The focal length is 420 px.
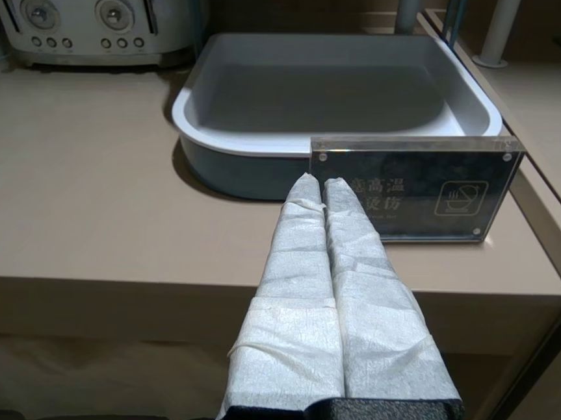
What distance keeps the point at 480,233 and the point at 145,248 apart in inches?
10.65

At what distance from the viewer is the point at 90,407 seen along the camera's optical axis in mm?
479

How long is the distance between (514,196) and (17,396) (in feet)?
1.849

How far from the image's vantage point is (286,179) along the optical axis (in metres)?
0.367

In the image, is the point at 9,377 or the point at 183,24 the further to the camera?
the point at 183,24

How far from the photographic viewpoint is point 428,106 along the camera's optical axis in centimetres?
50.6

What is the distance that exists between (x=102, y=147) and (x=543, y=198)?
42.6cm

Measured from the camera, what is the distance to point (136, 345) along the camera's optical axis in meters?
0.420

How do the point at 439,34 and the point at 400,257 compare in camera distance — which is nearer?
the point at 400,257

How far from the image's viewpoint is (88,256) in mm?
337

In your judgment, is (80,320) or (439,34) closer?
(80,320)

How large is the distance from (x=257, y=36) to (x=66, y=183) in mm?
328

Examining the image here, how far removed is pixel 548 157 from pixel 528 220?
0.121m

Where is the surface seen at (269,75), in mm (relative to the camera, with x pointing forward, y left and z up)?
(582, 15, 185)

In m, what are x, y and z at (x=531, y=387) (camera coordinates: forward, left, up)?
(0.375, -0.226, -0.160)

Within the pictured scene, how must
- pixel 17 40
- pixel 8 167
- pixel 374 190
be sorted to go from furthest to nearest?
pixel 17 40 > pixel 8 167 > pixel 374 190

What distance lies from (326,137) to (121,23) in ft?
1.369

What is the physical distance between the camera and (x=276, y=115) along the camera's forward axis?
19.58 inches

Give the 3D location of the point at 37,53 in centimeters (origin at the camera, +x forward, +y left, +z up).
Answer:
(59.9, 34.6, 22.3)

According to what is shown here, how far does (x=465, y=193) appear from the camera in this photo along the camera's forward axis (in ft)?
1.026

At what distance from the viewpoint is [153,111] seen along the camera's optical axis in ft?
1.665

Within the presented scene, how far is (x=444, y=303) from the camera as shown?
0.312 metres

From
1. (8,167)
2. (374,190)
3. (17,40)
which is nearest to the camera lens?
(374,190)
